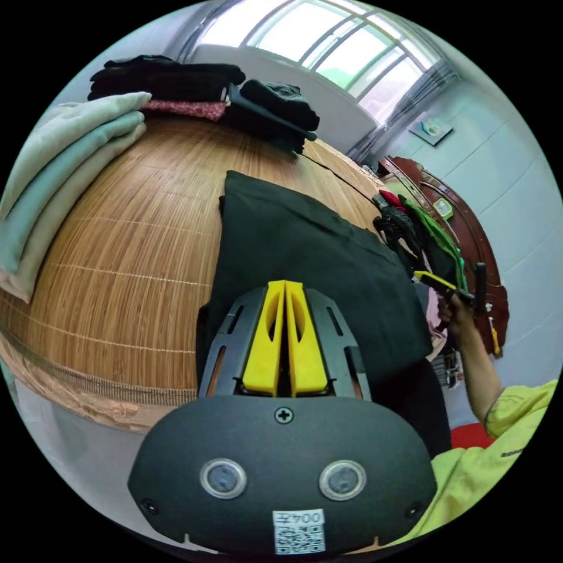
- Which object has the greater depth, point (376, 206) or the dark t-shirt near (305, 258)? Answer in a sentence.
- Comparing point (376, 206) with the dark t-shirt near (305, 258), the object at greater depth is point (376, 206).
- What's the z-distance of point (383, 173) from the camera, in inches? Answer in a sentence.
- By my estimate, point (383, 173) is 65.1 in from the camera.
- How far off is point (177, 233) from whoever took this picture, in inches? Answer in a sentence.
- Point (177, 233) appears at a camera distance of 7.0 in.
